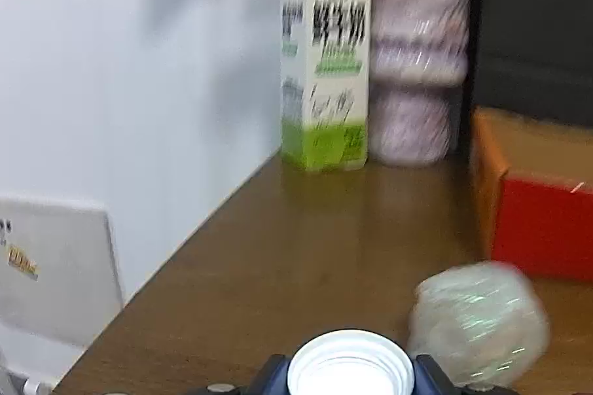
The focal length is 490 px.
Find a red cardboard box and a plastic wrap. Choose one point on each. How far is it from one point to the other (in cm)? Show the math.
Red cardboard box: at (567, 202), depth ≈ 28.8 cm
Plastic wrap: at (480, 320), depth ≈ 19.3 cm
Offset across the image ≈ 10.2 cm
Depth offset = 28.8 − 19.3 = 9.5 cm
Straight-line distance = √(offset across the image² + depth offset²) = √(10.2² + 9.5²) = 13.9 cm
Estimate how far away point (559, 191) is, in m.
0.286
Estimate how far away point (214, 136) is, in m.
0.676
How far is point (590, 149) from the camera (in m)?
0.479
